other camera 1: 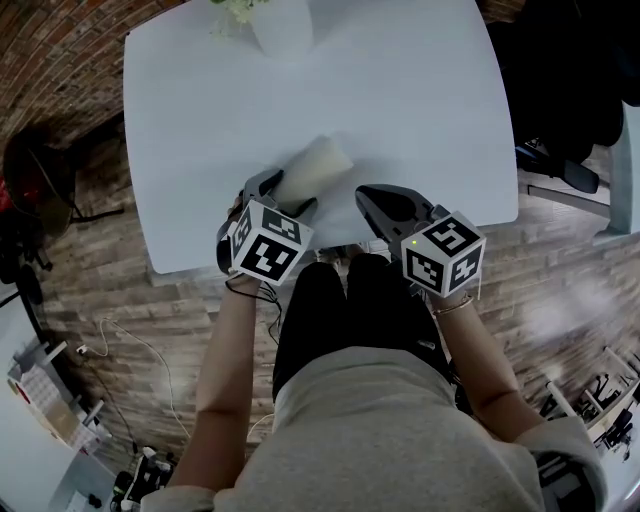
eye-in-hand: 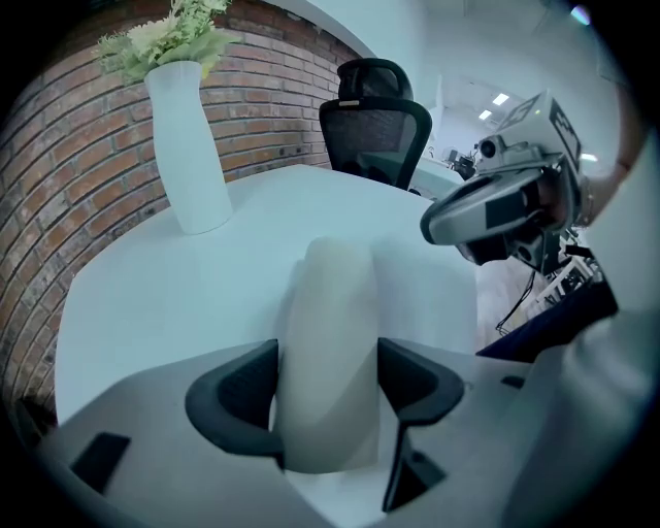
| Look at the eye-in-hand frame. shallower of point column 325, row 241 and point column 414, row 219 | Point column 325, row 241. |
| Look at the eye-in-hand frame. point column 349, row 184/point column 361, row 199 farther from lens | Point column 349, row 184. |
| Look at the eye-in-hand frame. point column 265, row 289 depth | 140 mm. |
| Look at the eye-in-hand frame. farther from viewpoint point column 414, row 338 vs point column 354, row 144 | Point column 354, row 144. |
